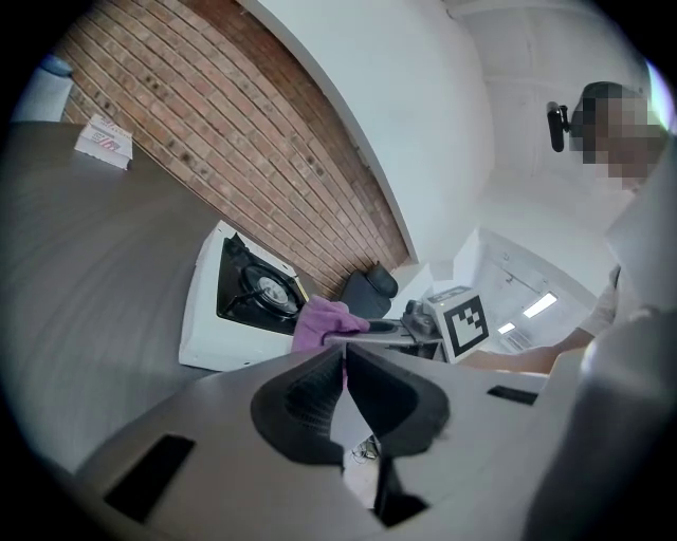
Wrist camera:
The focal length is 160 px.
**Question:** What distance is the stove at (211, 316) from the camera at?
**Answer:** 5.3 inches, roughly.

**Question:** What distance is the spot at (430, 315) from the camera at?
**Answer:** 6.3 inches, roughly.

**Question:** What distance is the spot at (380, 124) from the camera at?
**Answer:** 22.5 inches, roughly.

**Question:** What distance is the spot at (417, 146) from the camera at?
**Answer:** 28.2 inches, roughly.

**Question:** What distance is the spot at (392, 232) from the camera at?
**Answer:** 46.2 inches, roughly.

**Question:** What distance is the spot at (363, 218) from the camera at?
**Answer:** 38.3 inches, roughly.

